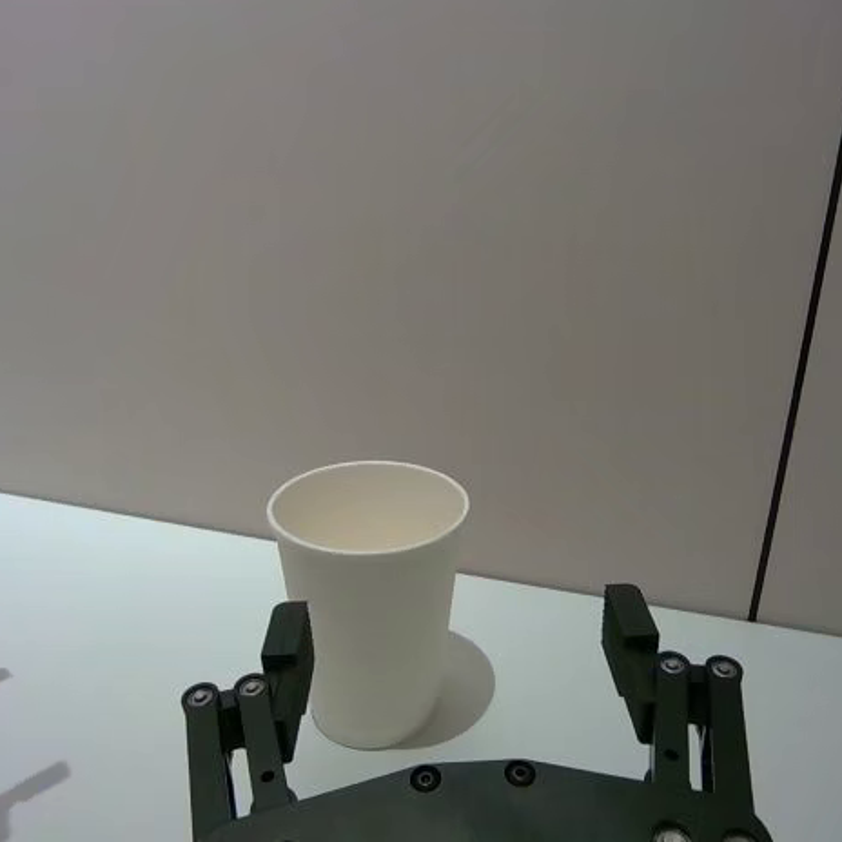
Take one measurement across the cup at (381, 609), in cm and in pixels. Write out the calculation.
Real size ≈ 13.8 cm
Edges: (361, 462), (401, 748)
Size in pixels = √((401 − 361)² + (748 − 462)²) = 289 px
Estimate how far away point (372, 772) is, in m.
0.33
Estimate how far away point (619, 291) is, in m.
0.37
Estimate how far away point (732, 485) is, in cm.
39.2
